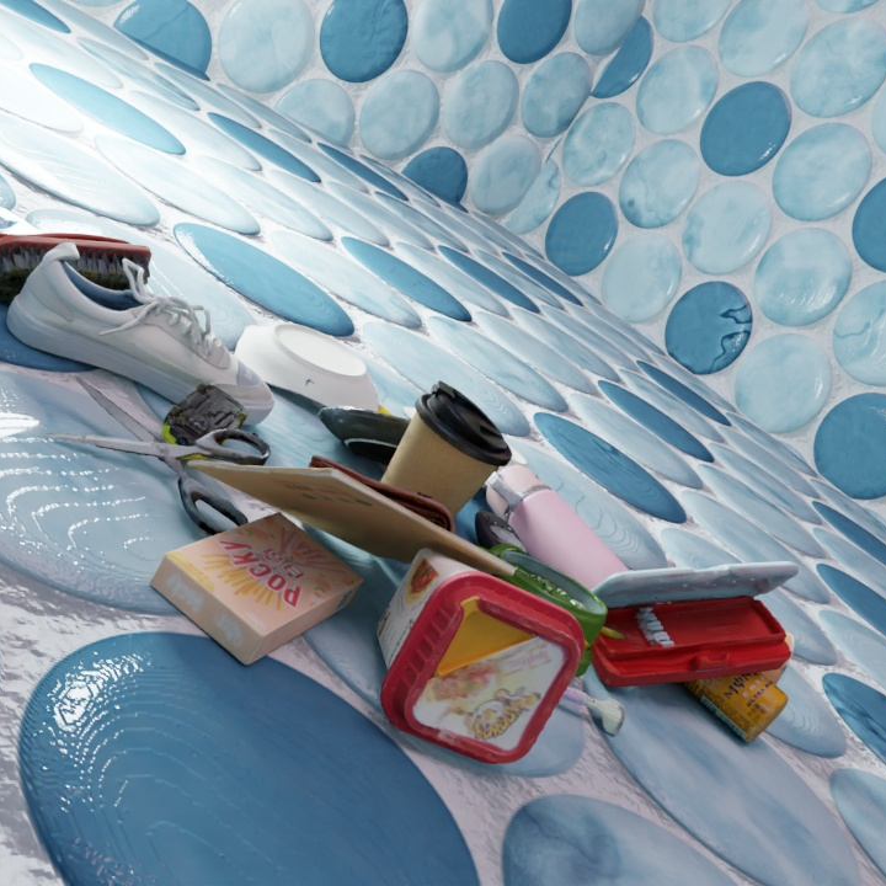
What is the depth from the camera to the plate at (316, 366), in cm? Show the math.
Opposite edges: (235, 348), (379, 400)
Actual size across the line of sight ~ 16.3 cm
Size in the image = sqrt((379 - 235)**2 + (400 - 348)**2) = 153 px
Focal length ~ 1130 px
Depth = focal length * actual size / size in the image = 1130 * 16.3 / 153 = 120.4 cm
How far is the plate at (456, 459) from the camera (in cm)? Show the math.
Opposite edges: (404, 410), (513, 460)
Actual size across the line of sight ~ 13.5 cm
Size in the image = sqrt((513 - 404)**2 + (460 - 410)**2) = 120 px
Depth = focal length * actual size / size in the image = 1130 * 13.5 / 120 = 127.1 cm
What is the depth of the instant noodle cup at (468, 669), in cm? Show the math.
Opposite edges: (379, 624), (560, 700)
Actual size across the line of sight ~ 13.4 cm
Size in the image = sqrt((560 - 379)**2 + (700 - 624)**2) = 196 px
Depth = focal length * actual size / size in the image = 1130 * 13.4 / 196 = 77.3 cm
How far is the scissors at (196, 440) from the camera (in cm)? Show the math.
Opposite edges: (55, 434), (219, 533)
Actual size across the line of sight ~ 14.2 cm
Size in the image = sqrt((219 - 55)**2 + (533 - 434)**2) = 192 px
Depth = focal length * actual size / size in the image = 1130 * 14.2 / 192 = 83.6 cm
